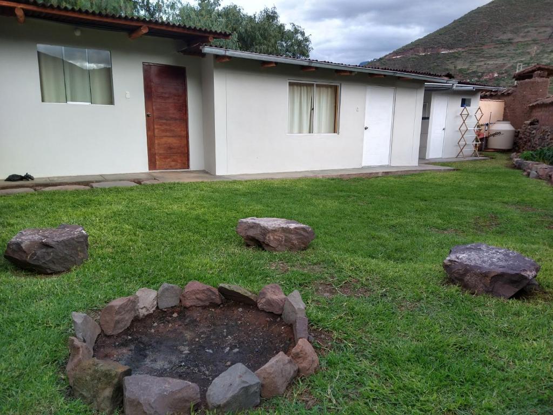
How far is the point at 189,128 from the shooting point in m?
8.82

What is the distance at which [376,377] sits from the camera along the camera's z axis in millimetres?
2090

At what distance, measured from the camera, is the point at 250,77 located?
335 inches

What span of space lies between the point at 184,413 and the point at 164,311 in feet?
3.36

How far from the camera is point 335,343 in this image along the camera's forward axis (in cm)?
239

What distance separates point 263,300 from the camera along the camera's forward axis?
2713 millimetres

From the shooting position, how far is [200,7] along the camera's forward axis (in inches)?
770

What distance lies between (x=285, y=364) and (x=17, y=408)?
49.3 inches

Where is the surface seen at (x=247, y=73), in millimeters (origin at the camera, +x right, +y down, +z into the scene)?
(-620, -2866, 8453)

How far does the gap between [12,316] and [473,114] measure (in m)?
15.6

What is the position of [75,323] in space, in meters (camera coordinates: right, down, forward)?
(-1.16, 0.67, 2.28)

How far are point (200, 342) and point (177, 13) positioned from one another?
1788 centimetres

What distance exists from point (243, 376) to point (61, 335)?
122cm

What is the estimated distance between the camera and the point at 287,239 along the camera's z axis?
3836 millimetres

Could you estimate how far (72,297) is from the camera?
2.80 meters

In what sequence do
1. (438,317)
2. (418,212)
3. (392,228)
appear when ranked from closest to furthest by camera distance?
(438,317)
(392,228)
(418,212)

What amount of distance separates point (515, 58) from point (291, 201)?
32.1 metres

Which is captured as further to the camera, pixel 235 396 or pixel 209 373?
pixel 209 373

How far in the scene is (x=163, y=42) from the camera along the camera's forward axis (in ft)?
27.0

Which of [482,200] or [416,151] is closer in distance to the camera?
[482,200]

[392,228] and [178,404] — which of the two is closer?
[178,404]

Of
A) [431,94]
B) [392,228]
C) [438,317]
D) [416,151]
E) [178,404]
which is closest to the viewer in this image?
[178,404]

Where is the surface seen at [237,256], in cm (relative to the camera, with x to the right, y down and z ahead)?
(-36, 46, 370)
